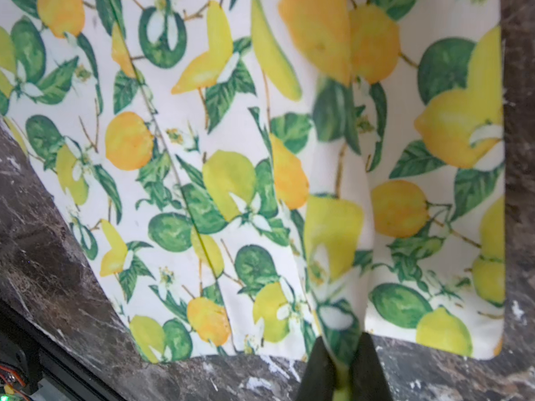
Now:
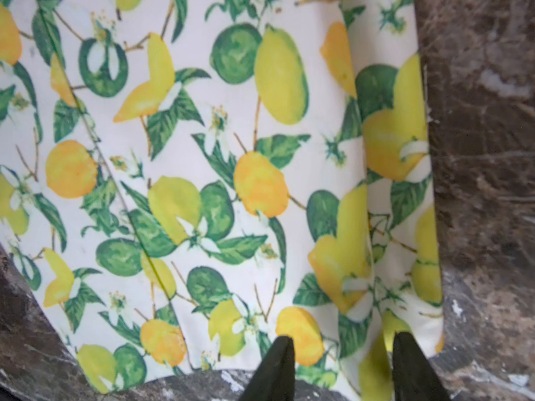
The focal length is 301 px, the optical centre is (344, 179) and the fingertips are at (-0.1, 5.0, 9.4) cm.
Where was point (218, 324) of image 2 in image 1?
[263, 308]
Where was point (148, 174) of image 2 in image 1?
[204, 148]
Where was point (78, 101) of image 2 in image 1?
[137, 72]
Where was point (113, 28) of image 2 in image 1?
out of view
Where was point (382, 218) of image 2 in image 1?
[442, 208]
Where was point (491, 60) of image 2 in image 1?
out of view
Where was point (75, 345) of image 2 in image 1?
[128, 315]
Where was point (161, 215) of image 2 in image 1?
[214, 190]
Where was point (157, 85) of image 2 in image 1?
[216, 56]
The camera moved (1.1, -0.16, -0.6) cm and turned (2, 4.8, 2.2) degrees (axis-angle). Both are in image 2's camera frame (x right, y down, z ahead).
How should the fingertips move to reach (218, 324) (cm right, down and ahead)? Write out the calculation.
Same point in image 1: (263, 308)
Lens distortion: small
Corrected for the turn = (263, 308) rotated by (-2, -4.8, -2.2) degrees = (239, 328)
Shift in x = 239 − 218 = 21 px
Pixels from centre = 239 − 344 = -105 px
Depth = (focal length × move right − pixels from centre × move ahead) ÷ shift = (301 × 1.1 − (-105) × (-0.6)) ÷ 21 = (331.1 − 63) ÷ 21 = 268.1 ÷ 21 = 12.8 cm
Right of the camera ≈ -5.4 cm
Down from the camera ≈ 5.8 cm
Offset = (right, down, depth) − fingertips = (-5.4, 5.8, 12.8) − (-0.1, 5.0, 9.4) = (-5.3, 0.8, 3.4) cm
Is that point where the fingertips would close? no
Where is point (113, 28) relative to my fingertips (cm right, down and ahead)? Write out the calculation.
Same point in image 1: out of view, so can't triangulate
Depth by eye ≈ 10.9 cm
Right of the camera ≈ -8.4 cm
Down from the camera ≈ -5.1 cm
Offset = (right, down, depth) − fingertips = (-8.4, -5.1, 10.9) − (-0.1, 5.0, 9.4) = (-8.3, -10.1, 1.5) cm
Is that point where the fingertips would close? no
